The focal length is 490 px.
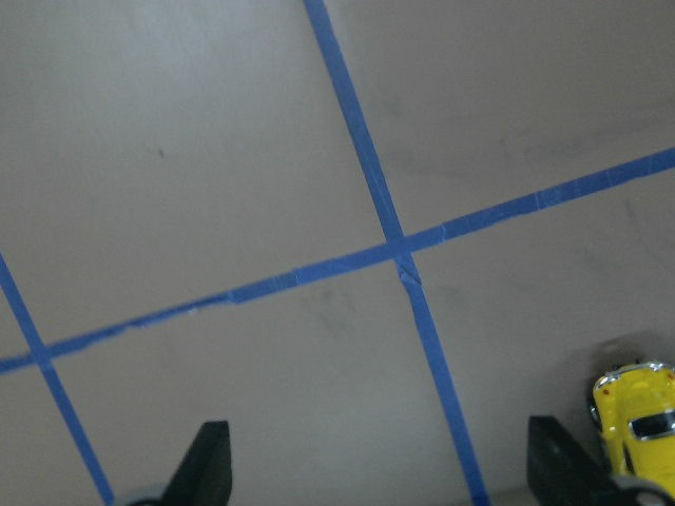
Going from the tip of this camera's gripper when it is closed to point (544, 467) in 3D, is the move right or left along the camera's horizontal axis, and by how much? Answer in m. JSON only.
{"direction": "right", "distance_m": 0.044}

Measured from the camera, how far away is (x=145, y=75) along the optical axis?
0.273m

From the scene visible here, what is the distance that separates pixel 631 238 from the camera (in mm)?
256

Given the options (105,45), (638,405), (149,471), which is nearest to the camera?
(638,405)

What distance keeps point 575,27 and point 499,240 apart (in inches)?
4.38

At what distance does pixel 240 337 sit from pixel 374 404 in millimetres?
90

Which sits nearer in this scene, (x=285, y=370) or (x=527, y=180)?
(x=527, y=180)

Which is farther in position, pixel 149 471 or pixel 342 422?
pixel 149 471

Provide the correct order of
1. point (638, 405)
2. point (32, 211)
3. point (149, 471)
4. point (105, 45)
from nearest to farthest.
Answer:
point (638, 405) → point (105, 45) → point (32, 211) → point (149, 471)

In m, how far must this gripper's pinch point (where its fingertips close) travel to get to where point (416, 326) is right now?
0.126

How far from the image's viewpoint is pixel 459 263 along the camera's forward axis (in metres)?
0.270

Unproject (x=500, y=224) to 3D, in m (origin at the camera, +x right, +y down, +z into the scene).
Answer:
(0.086, -0.016, 0.264)

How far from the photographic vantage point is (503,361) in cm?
27.8

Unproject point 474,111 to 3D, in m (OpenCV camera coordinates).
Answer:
(0.070, -0.074, 0.254)

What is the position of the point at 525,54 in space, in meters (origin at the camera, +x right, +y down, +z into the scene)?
(0.093, -0.100, 0.246)

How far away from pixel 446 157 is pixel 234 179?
0.386ft

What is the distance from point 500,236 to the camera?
10.42 inches

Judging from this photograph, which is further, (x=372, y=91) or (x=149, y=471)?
(x=149, y=471)

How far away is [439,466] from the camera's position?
29.6cm

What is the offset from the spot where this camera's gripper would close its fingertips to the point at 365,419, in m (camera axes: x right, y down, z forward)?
(0.004, 0.042, 0.136)

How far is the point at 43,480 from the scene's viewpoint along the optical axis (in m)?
0.335

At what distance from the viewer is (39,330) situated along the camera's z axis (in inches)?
12.32

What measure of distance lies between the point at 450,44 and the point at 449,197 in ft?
0.255

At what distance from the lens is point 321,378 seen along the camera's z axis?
295 mm

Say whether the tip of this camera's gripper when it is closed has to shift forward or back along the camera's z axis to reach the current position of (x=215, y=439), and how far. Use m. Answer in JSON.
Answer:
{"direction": "back", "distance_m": 0.027}

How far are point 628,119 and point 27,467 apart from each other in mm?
428

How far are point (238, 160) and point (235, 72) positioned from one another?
0.047m
